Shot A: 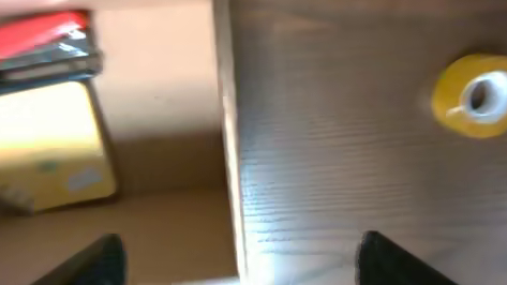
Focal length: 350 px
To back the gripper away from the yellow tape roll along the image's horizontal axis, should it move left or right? left
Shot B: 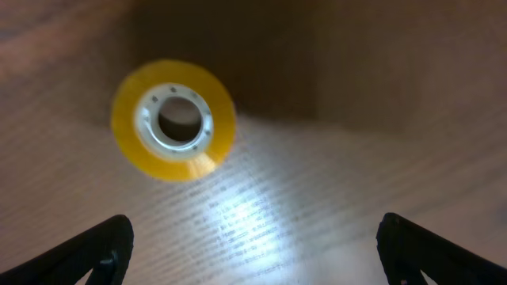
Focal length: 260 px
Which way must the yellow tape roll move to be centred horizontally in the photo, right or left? right
